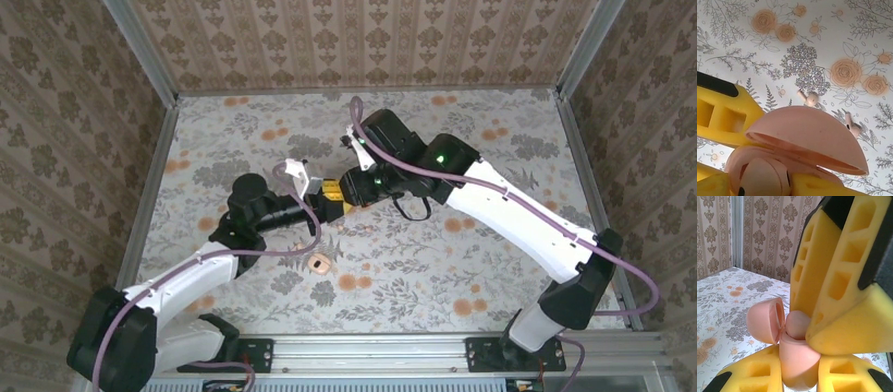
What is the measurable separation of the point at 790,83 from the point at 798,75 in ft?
0.056

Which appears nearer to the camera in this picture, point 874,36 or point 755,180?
point 755,180

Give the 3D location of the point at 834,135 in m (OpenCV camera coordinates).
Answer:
(0.013, 0.013, 0.090)

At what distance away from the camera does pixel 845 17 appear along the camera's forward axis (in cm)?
36.7

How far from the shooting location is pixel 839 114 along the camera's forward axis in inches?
13.91

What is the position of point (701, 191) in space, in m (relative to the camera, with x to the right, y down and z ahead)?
(-0.029, 0.029, 0.073)

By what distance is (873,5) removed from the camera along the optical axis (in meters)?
0.364

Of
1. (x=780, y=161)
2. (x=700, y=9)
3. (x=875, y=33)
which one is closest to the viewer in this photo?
(x=780, y=161)

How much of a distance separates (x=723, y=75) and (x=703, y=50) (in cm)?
6.0

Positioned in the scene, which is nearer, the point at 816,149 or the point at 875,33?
the point at 816,149

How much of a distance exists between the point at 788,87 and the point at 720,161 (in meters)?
0.151

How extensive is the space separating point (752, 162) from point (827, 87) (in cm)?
28.1

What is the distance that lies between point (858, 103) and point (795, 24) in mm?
147

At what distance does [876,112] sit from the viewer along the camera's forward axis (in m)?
0.346

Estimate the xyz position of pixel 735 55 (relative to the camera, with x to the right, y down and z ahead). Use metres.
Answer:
(-0.096, -0.067, 0.387)

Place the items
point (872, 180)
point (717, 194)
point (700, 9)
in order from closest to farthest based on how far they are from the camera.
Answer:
1. point (717, 194)
2. point (872, 180)
3. point (700, 9)

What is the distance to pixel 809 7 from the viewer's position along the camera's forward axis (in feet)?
1.238

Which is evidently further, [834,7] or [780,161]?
[834,7]

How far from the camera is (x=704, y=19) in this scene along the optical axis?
0.404 m

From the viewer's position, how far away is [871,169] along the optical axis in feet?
1.112

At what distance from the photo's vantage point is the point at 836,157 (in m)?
0.088

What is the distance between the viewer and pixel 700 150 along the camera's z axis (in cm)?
37.7

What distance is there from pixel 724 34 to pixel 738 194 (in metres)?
0.350
